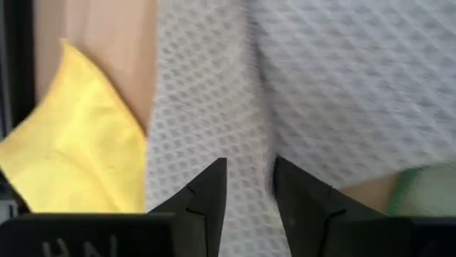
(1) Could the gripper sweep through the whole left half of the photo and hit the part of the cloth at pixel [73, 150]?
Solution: Yes
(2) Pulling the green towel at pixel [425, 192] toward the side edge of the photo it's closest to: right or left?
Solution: Right
